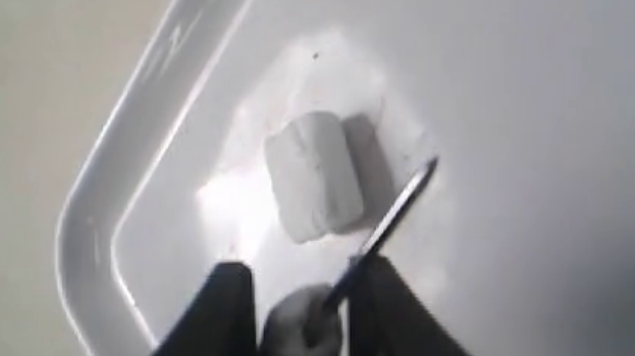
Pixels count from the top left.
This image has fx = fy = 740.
Operator: Jaw opening for the white block?
Robot: 0.8 inches
Operator: How far does the camera sit from the white block?
Robot: I'd say 6.7 inches.
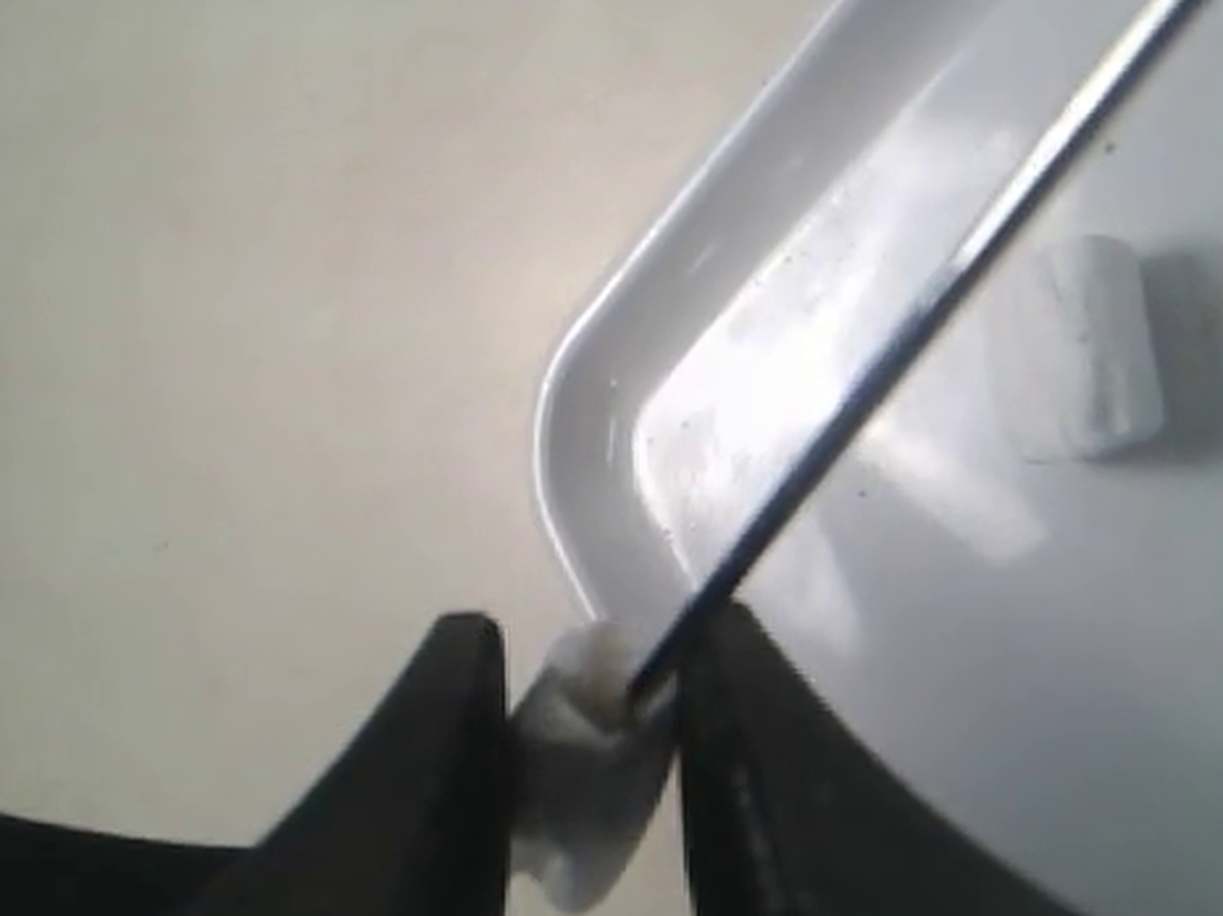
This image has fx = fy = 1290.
Operator: How far does the camera sit from the tray?
Robot: I'd say 6.8 inches.
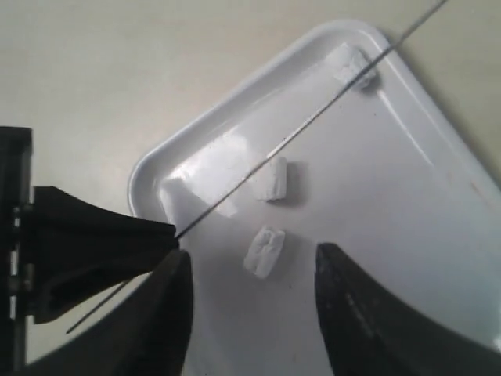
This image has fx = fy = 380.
Operator: How far does the camera sit from the tray?
Robot: I'd say 8.5 inches.
